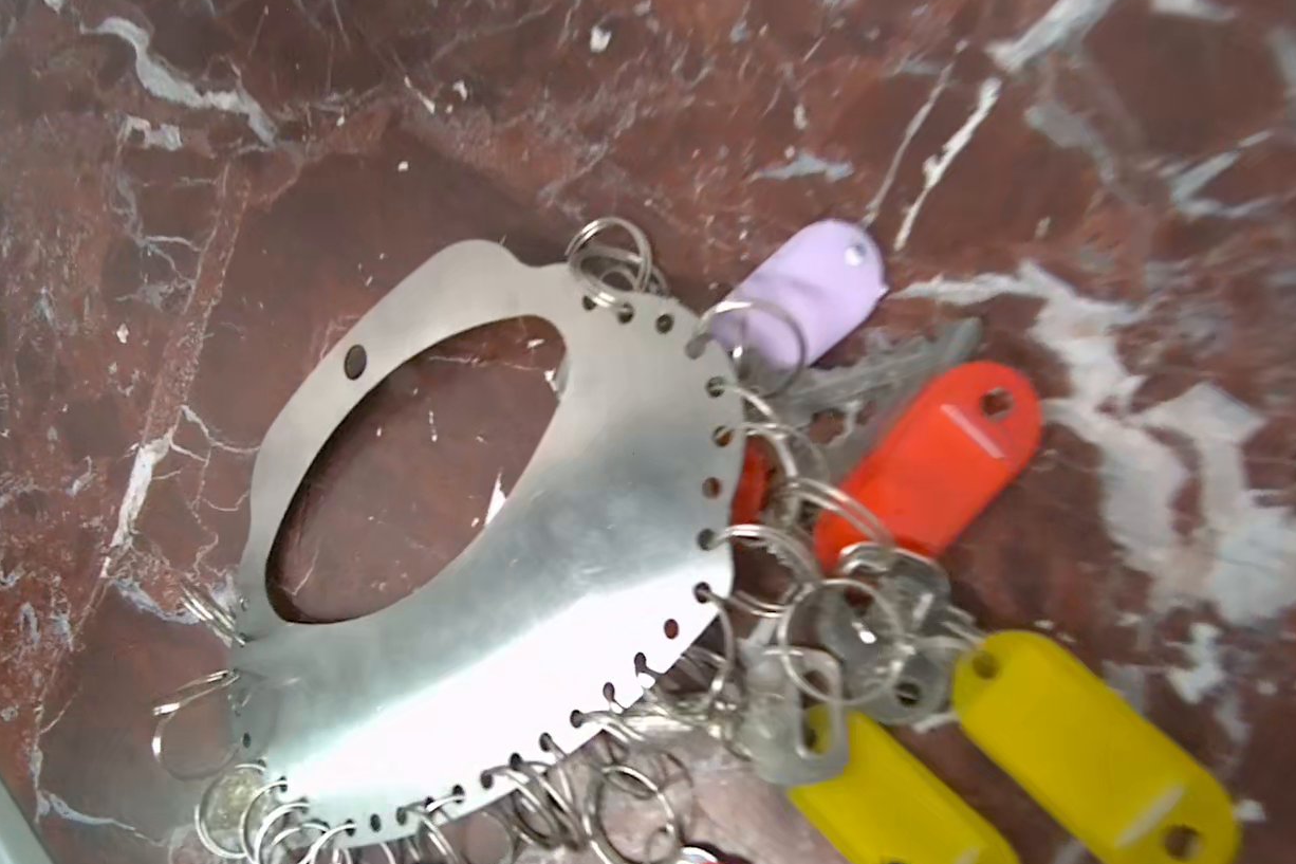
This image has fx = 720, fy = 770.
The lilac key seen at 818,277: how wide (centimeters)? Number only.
2
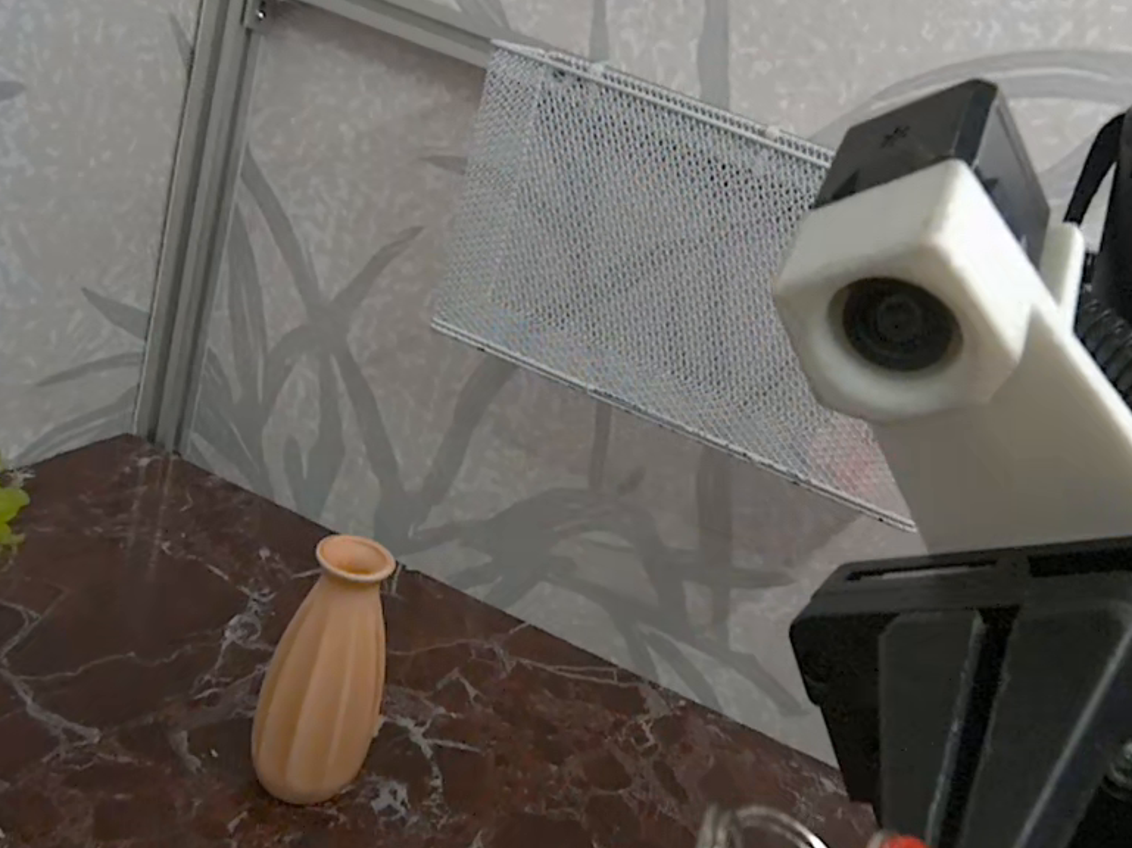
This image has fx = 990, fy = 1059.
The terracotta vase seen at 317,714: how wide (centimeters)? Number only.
5
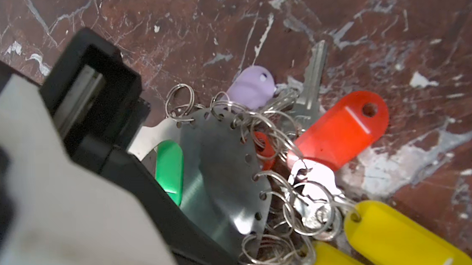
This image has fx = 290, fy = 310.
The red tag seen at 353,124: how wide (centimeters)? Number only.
2
